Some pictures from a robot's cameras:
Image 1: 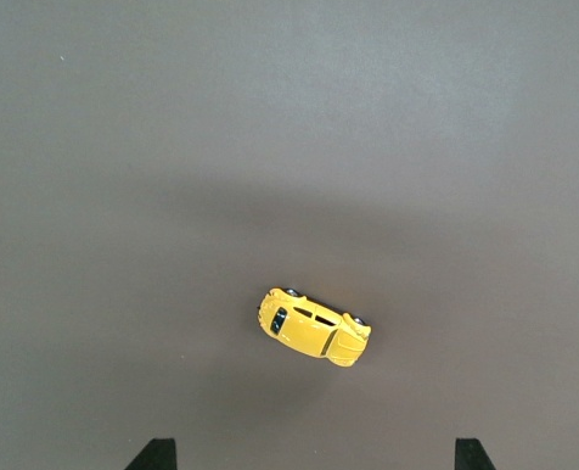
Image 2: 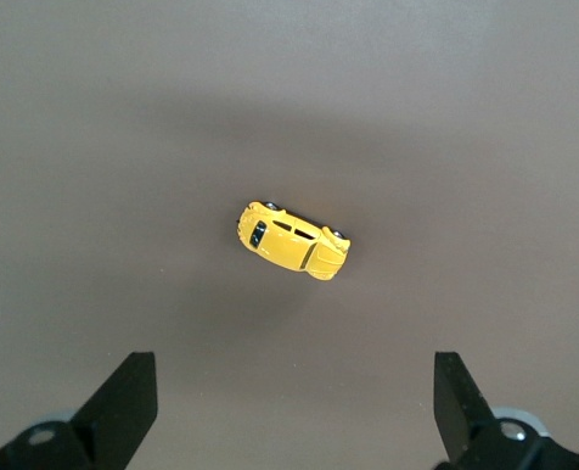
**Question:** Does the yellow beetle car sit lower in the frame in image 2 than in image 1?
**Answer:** No.

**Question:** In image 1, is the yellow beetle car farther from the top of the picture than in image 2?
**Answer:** Yes.

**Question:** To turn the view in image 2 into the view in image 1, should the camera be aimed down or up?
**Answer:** Up.

